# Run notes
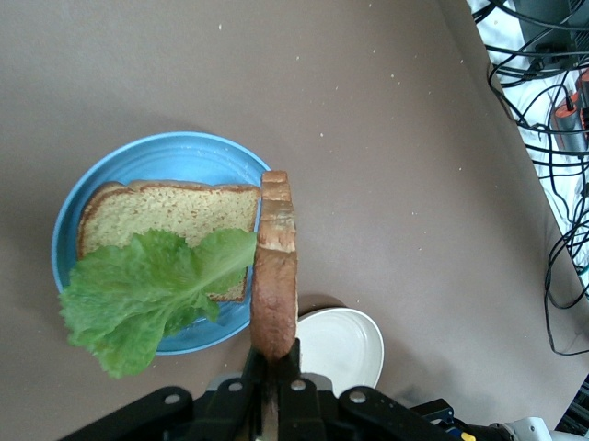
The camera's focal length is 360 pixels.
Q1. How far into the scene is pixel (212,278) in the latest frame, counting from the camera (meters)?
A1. ~0.301 metres.

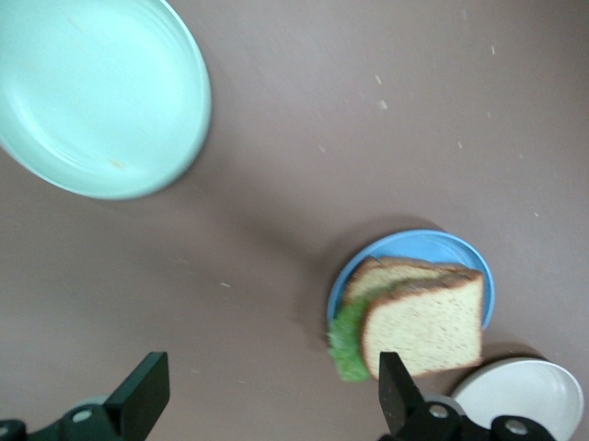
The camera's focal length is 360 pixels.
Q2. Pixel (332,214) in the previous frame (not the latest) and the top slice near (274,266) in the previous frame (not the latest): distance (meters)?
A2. ~0.269 metres.

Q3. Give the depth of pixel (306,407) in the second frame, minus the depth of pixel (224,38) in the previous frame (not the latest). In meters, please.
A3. 0.184 metres.

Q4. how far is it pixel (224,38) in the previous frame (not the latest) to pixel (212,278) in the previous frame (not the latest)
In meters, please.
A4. ~0.204 metres.

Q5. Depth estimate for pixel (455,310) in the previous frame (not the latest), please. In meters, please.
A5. ~0.582 metres.

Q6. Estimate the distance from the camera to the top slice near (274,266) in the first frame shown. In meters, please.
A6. ~0.142 metres.

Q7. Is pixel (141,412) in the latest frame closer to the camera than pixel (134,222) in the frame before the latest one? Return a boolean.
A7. True

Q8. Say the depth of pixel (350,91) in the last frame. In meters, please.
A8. ~0.352 metres.

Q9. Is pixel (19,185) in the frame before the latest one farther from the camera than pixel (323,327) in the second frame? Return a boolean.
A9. False

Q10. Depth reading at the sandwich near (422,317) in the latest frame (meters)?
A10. ~0.389 metres.

